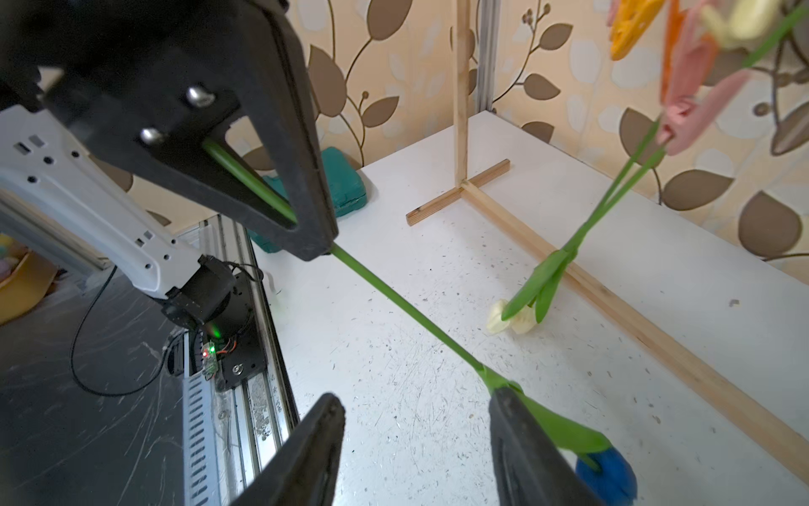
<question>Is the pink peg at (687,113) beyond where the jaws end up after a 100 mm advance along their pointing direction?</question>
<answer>Yes</answer>
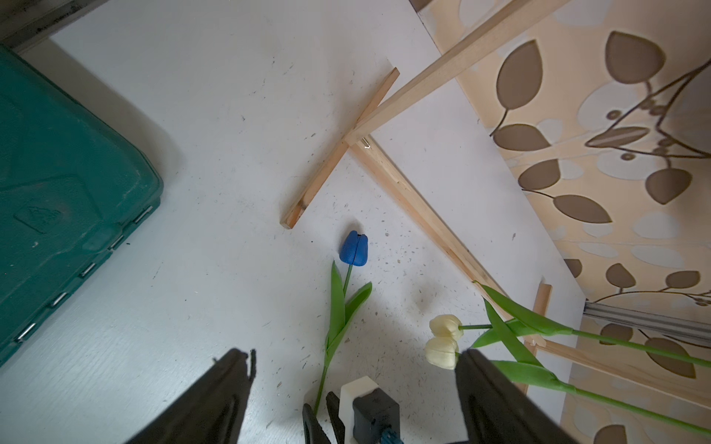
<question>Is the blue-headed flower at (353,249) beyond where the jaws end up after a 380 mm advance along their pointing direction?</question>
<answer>No</answer>
